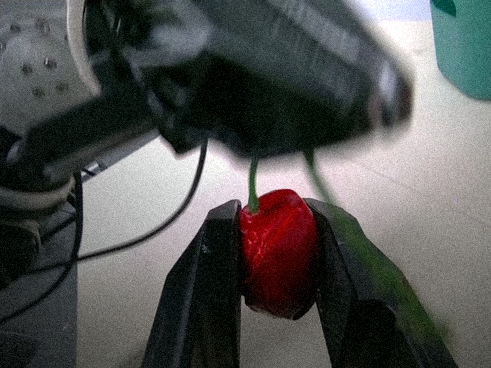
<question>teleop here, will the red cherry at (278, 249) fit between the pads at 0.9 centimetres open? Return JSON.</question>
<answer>{"result": false}</answer>
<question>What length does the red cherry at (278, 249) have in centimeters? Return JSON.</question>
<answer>{"result_cm": 3.2}</answer>
